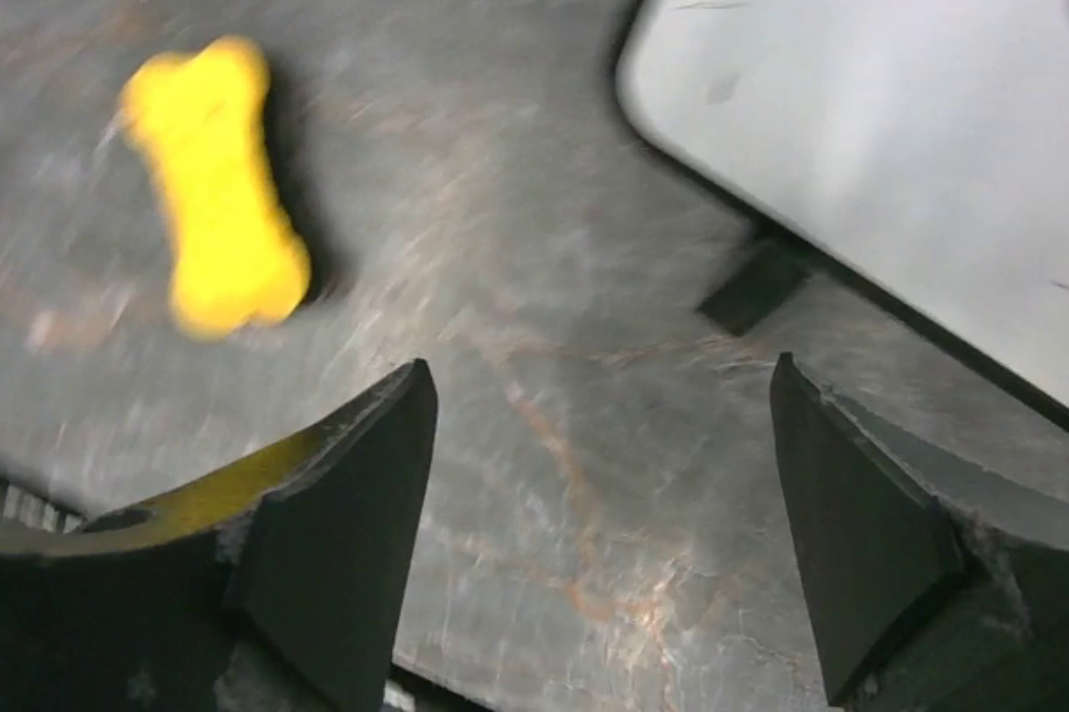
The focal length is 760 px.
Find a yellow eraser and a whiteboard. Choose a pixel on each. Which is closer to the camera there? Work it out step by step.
Yellow eraser: pixel (194, 95), depth ≈ 19.3 cm
Whiteboard: pixel (1001, 69), depth ≈ 13.2 cm
Compare the depths: 13.2 < 19.3
Answer: whiteboard
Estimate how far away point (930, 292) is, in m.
0.165
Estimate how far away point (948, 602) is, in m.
0.072
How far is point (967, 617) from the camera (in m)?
0.068
